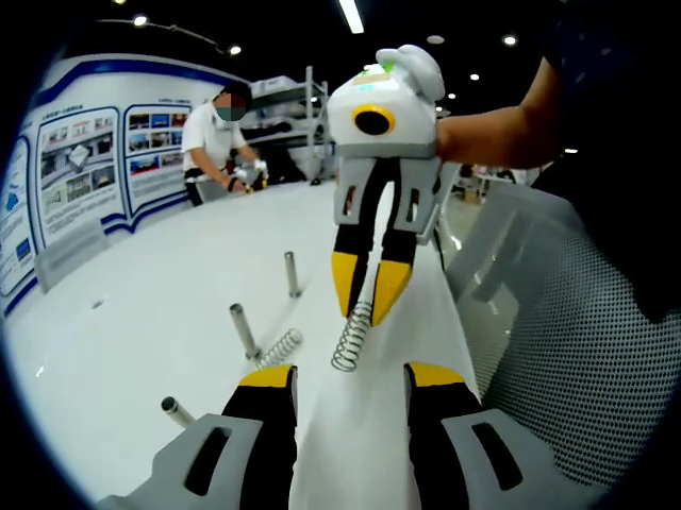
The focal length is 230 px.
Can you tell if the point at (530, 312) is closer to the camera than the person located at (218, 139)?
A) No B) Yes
B
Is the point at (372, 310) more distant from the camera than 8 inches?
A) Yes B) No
B
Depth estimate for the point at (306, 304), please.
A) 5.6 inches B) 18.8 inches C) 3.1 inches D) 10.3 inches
D
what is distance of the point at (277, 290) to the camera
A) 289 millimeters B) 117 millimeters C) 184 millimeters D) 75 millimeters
A
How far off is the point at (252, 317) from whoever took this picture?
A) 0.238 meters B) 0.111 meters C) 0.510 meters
A
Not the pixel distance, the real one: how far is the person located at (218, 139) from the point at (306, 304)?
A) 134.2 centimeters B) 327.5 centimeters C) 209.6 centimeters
A
